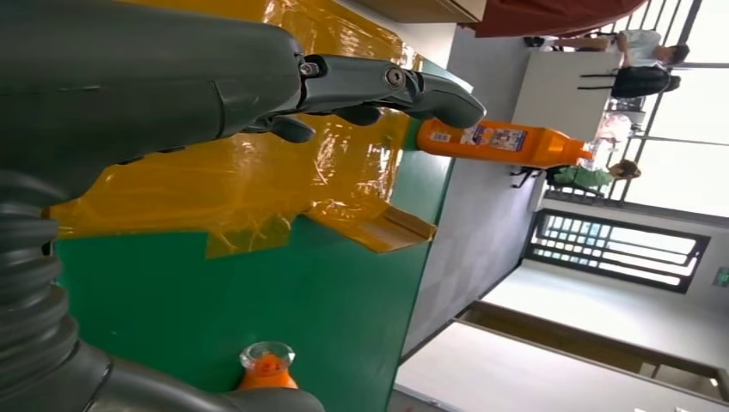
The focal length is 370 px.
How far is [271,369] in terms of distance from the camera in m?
0.457

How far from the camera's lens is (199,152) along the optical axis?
343mm

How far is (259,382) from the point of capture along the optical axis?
445mm

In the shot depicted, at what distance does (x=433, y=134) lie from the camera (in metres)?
0.682
